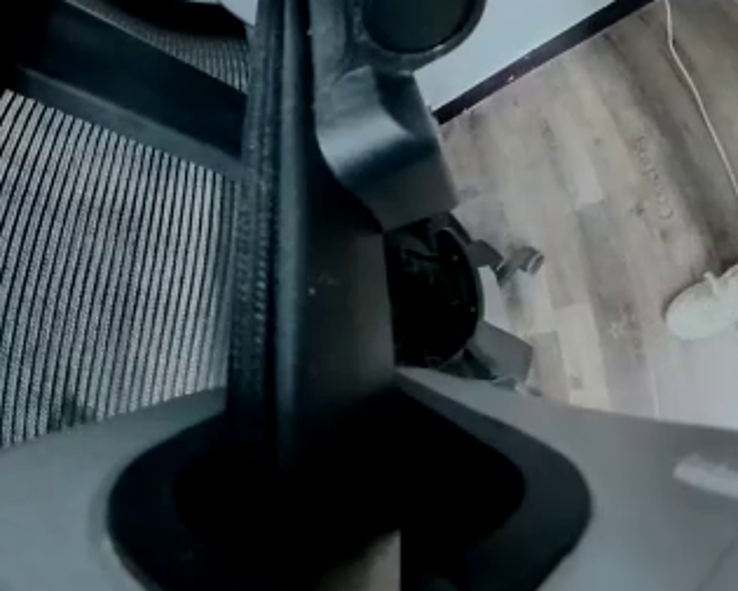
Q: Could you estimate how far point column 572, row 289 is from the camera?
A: About 34.9 in from the camera.
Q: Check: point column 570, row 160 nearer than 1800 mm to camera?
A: Yes.
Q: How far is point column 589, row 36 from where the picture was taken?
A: I'd say 30.4 in.
